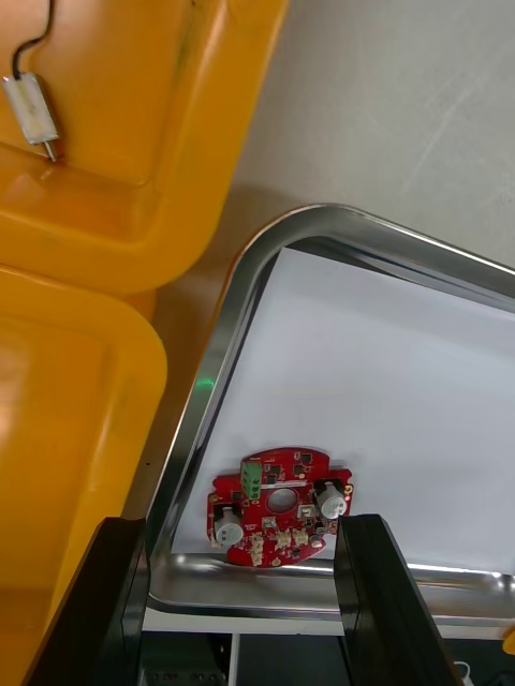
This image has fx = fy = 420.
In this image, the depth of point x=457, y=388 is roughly 24.7 centimetres.
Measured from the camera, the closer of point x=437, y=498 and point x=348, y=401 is point x=348, y=401.
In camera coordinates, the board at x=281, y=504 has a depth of 26.0 centimetres.
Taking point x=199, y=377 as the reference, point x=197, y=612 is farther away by 7.6 centimetres.
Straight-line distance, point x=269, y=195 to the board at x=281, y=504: 18.4 centimetres.
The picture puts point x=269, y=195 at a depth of 18.2 centimetres.
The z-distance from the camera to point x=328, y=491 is 24.8 centimetres.
